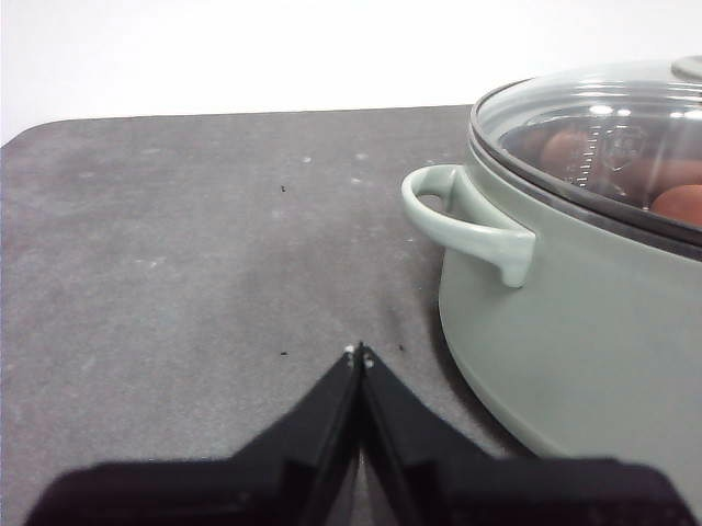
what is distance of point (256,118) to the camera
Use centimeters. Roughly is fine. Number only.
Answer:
71
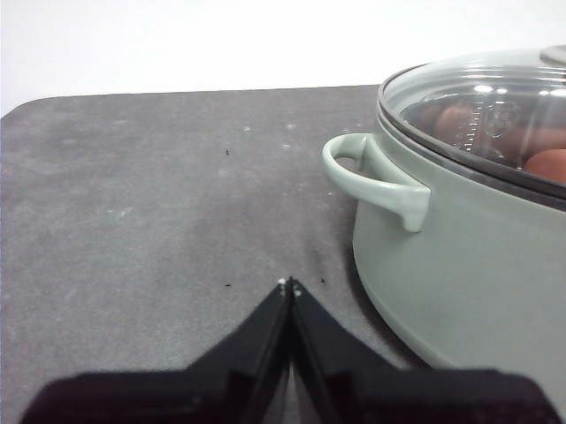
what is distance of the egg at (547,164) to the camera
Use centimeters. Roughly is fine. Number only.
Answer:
29
